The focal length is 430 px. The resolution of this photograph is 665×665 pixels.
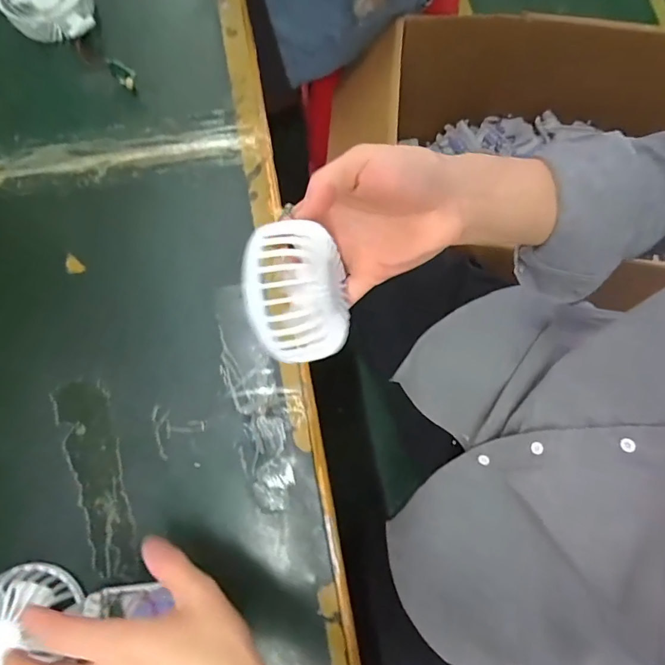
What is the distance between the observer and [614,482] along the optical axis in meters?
0.35

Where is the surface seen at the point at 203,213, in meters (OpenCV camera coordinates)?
(-0.125, -0.116, 0.419)

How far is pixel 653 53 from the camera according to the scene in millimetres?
729

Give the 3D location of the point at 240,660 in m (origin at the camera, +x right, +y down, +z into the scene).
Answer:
(-0.054, 0.193, 0.254)

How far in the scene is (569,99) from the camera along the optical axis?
33.15 inches

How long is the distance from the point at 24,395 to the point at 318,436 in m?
0.26

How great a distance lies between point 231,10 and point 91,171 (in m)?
0.24

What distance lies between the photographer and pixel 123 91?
17.35 inches

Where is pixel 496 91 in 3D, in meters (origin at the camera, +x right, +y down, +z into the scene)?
(0.323, -0.472, 0.850)

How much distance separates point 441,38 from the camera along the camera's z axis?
0.76m

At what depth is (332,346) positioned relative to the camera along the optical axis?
0.907 ft

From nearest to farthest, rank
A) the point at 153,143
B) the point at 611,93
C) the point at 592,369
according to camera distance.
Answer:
1. the point at 592,369
2. the point at 153,143
3. the point at 611,93

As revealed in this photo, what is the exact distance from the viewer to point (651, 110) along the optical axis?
2.663 feet

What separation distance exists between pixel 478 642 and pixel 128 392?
405 mm

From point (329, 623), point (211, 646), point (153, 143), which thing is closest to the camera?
point (211, 646)

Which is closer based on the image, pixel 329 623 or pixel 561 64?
pixel 329 623

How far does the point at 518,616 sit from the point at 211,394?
347mm

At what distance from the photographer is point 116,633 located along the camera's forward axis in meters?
0.26

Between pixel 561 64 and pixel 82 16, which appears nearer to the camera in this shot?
pixel 82 16

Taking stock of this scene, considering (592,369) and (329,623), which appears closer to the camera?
(329,623)

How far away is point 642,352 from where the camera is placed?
1.099ft

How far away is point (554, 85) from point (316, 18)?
46.5 cm

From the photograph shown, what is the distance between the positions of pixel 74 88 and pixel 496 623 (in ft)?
2.21
